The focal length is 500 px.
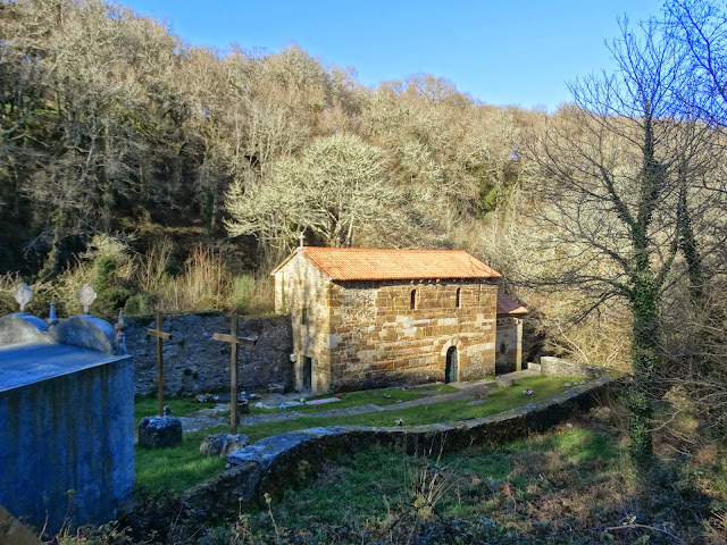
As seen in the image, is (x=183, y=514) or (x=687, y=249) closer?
(x=183, y=514)

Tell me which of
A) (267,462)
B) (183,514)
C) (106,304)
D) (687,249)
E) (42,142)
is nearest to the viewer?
(183,514)

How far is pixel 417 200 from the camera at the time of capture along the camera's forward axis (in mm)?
26891

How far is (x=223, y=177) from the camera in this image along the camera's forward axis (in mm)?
27125

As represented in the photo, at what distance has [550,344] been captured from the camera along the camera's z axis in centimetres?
2523

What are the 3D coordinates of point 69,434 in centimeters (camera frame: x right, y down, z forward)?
(-297, 164, 506)

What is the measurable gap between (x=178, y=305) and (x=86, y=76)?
400 inches

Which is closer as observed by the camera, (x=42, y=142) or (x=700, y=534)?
(x=700, y=534)

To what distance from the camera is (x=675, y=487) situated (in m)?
8.15

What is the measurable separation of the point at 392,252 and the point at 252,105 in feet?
48.4

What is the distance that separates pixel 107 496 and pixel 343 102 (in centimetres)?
3588

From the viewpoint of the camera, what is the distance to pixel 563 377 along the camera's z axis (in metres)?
21.4

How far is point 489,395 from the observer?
18172mm

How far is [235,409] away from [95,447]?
13.5ft

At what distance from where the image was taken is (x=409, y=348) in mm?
19078

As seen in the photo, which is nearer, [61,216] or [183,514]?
[183,514]

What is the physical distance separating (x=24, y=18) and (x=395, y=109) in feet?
74.2

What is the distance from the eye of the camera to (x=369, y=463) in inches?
335

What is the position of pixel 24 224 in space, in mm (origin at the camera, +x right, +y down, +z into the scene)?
(-13347, -1900, 19719)

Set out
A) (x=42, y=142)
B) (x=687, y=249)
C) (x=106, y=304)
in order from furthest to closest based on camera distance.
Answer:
(x=42, y=142), (x=106, y=304), (x=687, y=249)

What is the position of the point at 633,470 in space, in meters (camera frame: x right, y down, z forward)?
(5.30, 3.89, 9.84)

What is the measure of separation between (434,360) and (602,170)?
427 inches

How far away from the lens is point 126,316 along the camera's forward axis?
50.5 ft
